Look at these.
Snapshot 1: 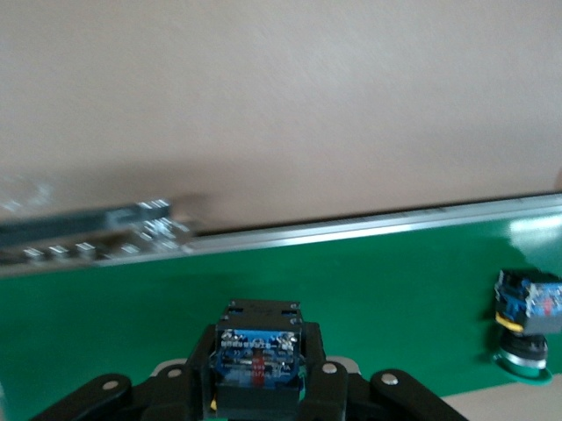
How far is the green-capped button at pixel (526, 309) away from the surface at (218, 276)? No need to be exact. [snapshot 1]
219 mm
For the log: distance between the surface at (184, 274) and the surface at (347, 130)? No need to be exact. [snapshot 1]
167 mm
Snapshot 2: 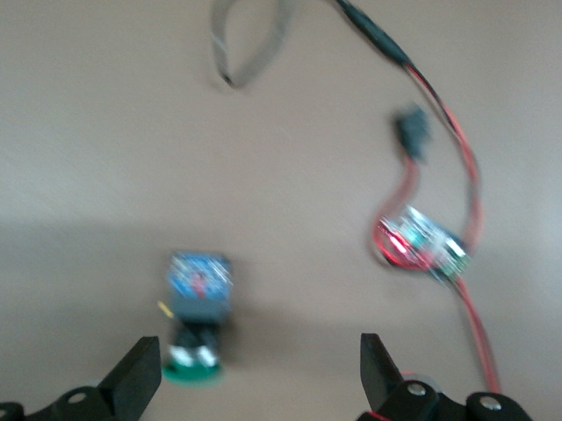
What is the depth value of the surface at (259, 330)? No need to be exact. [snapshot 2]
241 mm
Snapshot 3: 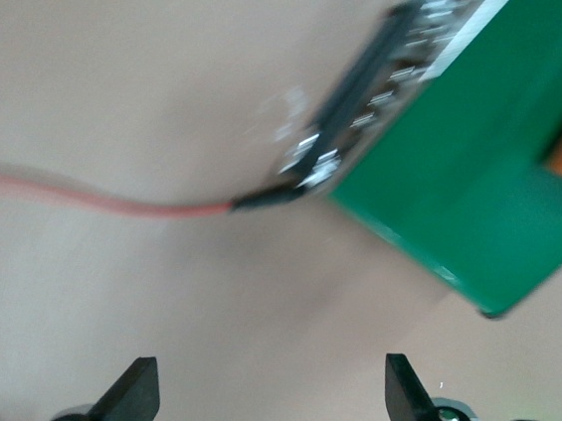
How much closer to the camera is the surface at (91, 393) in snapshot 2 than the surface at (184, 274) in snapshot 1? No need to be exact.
105 mm
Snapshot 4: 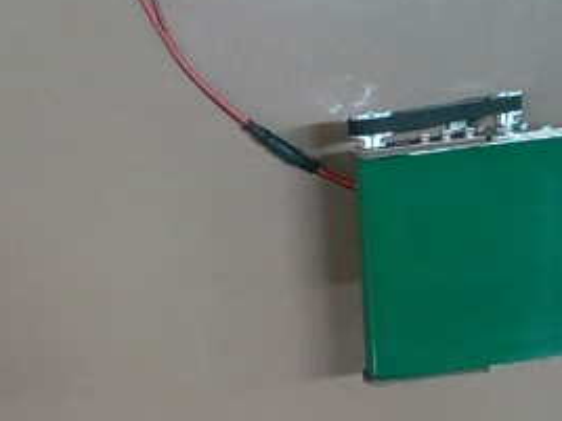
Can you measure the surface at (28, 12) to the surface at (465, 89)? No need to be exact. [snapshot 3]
243 mm
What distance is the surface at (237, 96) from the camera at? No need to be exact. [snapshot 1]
254 mm
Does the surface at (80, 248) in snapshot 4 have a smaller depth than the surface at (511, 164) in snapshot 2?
no
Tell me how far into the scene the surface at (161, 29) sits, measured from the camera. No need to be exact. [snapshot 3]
232 mm
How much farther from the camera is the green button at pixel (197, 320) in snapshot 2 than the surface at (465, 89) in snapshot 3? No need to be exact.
29 mm
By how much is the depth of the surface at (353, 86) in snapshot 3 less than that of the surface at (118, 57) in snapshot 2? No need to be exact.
35 mm
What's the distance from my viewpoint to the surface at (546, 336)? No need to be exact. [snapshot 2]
263 mm
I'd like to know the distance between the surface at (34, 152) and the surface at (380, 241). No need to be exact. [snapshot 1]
252 mm
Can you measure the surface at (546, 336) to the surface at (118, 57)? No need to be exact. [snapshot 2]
381 mm
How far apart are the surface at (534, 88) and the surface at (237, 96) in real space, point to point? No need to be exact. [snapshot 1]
256 mm
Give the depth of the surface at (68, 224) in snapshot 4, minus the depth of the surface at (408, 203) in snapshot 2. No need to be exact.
306 mm
